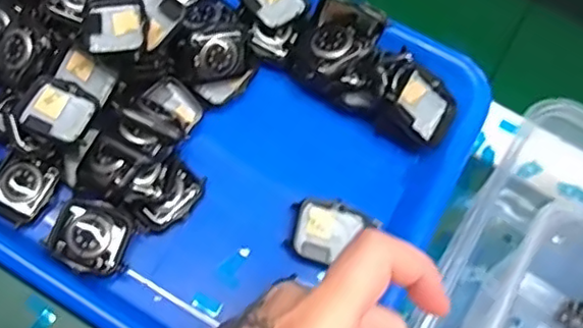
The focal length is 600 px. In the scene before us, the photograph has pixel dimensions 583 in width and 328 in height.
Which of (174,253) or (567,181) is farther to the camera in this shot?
(567,181)

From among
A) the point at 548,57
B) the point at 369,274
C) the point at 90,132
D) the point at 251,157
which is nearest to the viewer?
the point at 369,274

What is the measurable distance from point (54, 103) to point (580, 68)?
0.419 m

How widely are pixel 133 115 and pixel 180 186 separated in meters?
0.052

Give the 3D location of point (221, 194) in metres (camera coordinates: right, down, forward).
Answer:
(-0.044, 0.018, 0.366)

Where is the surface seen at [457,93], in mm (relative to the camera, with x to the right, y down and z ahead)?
(96, -44, 388)

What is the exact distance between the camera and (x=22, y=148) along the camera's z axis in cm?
33.3

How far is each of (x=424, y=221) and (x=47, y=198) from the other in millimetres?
217

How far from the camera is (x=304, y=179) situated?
0.381 meters

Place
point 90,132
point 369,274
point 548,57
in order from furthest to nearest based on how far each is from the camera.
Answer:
point 548,57 → point 90,132 → point 369,274

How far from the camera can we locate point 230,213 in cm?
36.4

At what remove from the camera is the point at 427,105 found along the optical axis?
0.388m

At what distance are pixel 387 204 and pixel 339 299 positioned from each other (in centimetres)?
15.2

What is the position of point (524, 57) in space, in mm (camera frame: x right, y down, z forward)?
(195, -94, 563)

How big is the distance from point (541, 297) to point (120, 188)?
0.789 feet

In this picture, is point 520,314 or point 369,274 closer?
point 369,274

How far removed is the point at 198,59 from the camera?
14.31 inches

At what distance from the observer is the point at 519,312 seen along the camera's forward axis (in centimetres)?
35.9

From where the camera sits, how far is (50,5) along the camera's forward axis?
1.144ft

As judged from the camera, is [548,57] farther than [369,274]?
Yes

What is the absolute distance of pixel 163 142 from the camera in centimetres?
34.0

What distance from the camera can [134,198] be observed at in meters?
0.337

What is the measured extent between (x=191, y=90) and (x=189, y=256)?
0.104 metres
